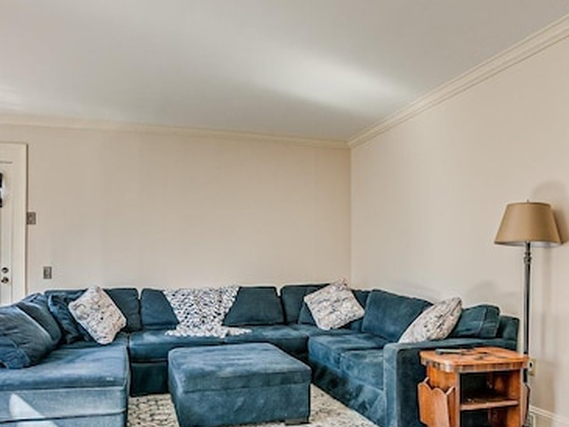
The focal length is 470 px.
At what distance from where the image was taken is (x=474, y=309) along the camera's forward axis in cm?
331

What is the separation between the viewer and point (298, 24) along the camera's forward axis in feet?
9.69

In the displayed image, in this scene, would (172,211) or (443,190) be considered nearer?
(443,190)

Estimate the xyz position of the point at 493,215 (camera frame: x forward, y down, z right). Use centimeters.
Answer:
(354, 3, 151)

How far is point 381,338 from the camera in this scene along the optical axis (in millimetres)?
4022

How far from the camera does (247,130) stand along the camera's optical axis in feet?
17.0

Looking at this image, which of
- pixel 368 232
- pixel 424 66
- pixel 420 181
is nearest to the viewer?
pixel 424 66

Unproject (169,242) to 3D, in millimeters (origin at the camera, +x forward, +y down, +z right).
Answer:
(4939, 313, -1221)

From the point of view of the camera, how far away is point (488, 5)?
282 centimetres

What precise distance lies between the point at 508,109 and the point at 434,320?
155 cm

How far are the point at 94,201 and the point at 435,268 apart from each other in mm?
3347

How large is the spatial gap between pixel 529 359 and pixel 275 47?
2527mm

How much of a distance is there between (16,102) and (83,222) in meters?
1.23

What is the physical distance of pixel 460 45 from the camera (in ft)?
10.9

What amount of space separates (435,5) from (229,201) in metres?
2.98

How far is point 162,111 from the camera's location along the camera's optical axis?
451cm

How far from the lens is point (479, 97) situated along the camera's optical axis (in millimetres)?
3741

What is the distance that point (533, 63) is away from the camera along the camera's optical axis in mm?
3270

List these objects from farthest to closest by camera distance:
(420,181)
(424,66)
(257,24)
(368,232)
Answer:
(368,232) → (420,181) → (424,66) → (257,24)

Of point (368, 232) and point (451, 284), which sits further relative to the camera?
point (368, 232)

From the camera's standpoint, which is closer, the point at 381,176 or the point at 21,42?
the point at 21,42

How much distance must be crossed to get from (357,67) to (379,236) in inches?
77.7

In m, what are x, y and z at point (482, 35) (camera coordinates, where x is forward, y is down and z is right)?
(3.18, -1.11, 1.24)
